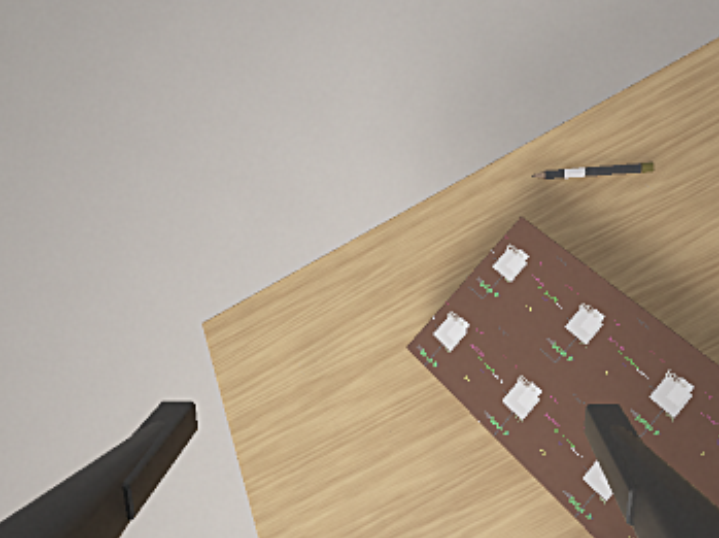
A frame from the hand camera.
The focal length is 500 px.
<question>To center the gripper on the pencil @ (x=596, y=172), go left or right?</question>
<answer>right</answer>
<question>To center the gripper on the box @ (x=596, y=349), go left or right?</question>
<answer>right</answer>
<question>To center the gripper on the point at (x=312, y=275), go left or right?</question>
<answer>left</answer>
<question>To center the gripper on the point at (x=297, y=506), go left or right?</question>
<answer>left</answer>
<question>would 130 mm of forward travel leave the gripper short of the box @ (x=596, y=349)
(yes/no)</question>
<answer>yes</answer>
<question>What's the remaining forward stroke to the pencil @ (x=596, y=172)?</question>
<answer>roughly 0.372 m</answer>
